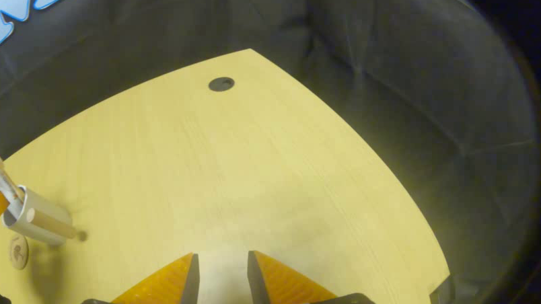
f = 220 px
Could you estimate how far the cup at 40,223 is from the camera?
=> It's 14.5 cm away.
Let me know the depth of pixel 126,56.
=> The camera is 46.3 cm from pixel 126,56.
In terms of distance to the camera, which is greater: pixel 169,296 or pixel 158,146?
=> I'd go with pixel 158,146.
Looking at this photo, is pixel 156,277 or pixel 62,111 farther from where the picture was taken?
=> pixel 62,111
Please report the distance between the lens and pixel 323,66.
=> Roughly 63.6 cm from the viewpoint.
